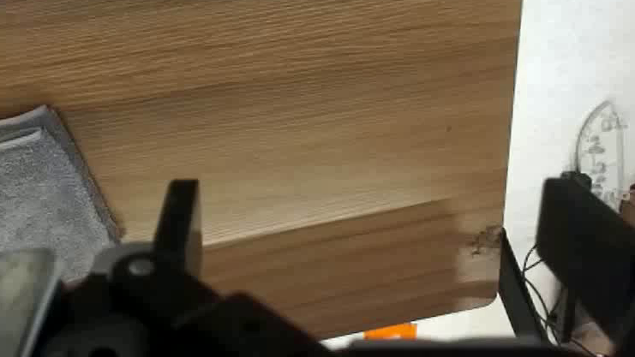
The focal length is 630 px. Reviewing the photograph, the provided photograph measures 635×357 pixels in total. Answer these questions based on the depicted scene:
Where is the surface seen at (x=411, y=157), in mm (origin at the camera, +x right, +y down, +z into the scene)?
(92, -22, 629)

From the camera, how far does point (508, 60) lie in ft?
1.956

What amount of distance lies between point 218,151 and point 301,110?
8.6 centimetres

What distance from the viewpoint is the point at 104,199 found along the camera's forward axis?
0.577 m

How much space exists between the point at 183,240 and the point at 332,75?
45.5 centimetres

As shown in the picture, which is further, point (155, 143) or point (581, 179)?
point (581, 179)

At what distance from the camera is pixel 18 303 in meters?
0.100

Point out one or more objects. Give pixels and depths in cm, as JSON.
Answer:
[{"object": "towel", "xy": [1, 200], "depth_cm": 52.2}, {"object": "desk", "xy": [275, 63], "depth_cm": 54.8}]

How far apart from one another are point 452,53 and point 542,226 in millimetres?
435

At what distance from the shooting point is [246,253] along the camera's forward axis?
64.6 cm

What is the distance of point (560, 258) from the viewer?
0.158 meters

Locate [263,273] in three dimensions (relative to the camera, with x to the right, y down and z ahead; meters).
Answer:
(-0.057, 0.099, 0.664)

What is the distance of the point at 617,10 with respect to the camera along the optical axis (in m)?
1.319

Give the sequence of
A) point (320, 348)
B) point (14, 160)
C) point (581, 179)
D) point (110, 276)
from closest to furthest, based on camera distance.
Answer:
point (320, 348)
point (110, 276)
point (14, 160)
point (581, 179)

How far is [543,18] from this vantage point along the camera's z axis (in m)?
1.290

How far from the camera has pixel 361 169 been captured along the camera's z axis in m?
0.625

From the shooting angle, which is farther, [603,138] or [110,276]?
[603,138]

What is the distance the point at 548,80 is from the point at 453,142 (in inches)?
32.91
